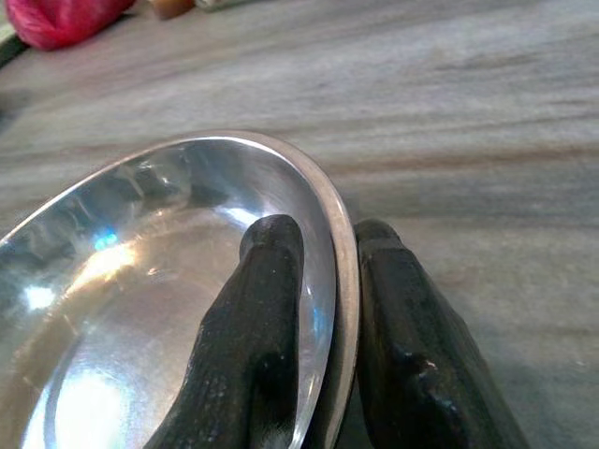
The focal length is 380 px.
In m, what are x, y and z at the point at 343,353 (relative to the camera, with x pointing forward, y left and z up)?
(0.071, -0.008, -0.025)

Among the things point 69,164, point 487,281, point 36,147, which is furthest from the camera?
point 36,147

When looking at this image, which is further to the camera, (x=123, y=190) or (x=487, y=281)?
(x=123, y=190)

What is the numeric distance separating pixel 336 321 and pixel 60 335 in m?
0.133

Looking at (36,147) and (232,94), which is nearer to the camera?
(232,94)

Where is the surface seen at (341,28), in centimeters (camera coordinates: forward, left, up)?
(23.2, -2.4, 11.6)

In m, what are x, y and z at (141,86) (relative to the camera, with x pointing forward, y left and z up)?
(0.283, 0.119, 0.099)

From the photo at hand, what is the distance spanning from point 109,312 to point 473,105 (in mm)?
165

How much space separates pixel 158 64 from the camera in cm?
30.3

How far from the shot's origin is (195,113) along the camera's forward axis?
212 millimetres

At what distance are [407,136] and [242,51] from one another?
16.1 cm

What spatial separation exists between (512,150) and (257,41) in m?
0.197

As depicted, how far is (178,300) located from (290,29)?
198 millimetres

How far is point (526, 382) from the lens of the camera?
0.078 m

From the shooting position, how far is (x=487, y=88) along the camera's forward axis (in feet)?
0.484

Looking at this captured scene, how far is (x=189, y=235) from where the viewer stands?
0.533ft

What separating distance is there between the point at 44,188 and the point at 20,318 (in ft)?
0.325

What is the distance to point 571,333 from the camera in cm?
8.3

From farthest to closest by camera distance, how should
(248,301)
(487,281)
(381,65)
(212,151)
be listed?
(381,65), (212,151), (487,281), (248,301)

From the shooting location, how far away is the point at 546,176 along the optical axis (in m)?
0.112

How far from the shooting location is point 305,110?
0.572 feet

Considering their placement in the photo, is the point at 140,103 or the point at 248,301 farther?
the point at 140,103

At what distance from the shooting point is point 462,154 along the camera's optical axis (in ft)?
0.419
